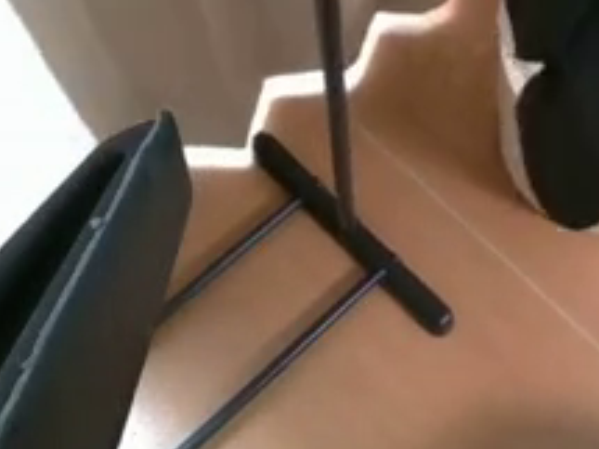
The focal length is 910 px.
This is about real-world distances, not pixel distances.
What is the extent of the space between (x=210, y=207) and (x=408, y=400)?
406 mm

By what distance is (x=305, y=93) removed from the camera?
1482 mm

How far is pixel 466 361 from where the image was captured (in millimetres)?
1289

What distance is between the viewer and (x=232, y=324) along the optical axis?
131.4cm

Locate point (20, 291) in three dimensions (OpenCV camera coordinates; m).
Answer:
(-0.037, 0.009, 0.135)

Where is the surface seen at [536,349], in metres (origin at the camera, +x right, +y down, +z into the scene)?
(0.344, 0.181, 1.290)

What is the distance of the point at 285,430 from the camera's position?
1.260m

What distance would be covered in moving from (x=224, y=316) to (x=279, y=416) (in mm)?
161

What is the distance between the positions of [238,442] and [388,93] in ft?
1.945

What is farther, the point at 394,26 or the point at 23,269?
the point at 394,26

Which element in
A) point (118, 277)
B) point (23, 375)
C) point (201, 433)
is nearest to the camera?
point (23, 375)

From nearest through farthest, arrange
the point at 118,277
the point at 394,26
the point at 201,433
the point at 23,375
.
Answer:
the point at 23,375
the point at 118,277
the point at 201,433
the point at 394,26

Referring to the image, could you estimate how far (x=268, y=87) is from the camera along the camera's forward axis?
1.438 metres

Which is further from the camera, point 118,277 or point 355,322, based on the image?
point 355,322

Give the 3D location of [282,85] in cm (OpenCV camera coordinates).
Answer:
(-2.0, -22.0, 145.0)

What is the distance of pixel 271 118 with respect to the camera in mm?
1467

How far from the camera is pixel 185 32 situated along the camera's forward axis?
113.5 centimetres

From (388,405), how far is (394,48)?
23.59 inches

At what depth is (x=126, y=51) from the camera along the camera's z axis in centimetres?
115.9

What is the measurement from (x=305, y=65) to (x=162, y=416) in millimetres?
556

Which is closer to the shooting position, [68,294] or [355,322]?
[68,294]

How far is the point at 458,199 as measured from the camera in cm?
139.6

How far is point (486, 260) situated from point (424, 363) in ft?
0.612
